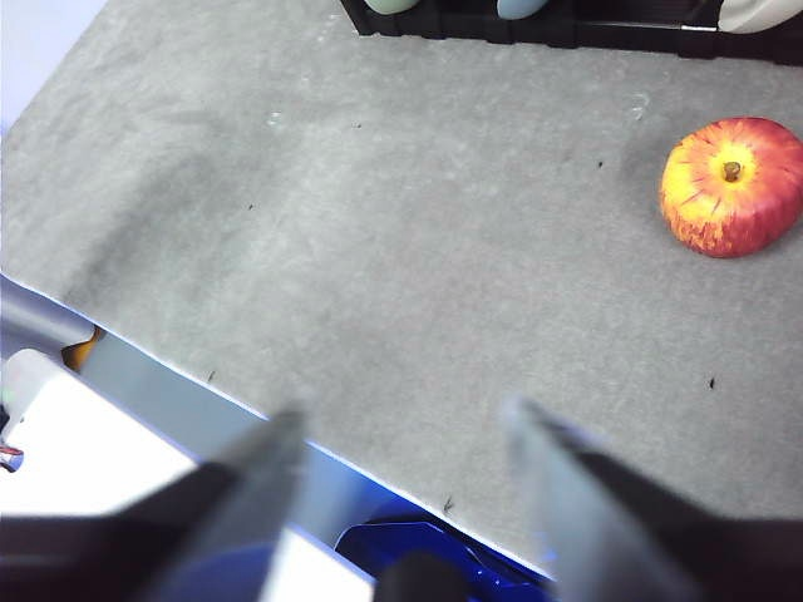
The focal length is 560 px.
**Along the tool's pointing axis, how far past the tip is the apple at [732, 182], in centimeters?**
Approximately 17.8 centimeters

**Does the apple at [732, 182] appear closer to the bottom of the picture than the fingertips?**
No

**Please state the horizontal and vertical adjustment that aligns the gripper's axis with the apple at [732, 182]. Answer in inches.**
Right: 6.5 inches / up: 0.9 inches

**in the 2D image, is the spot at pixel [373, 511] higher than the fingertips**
No

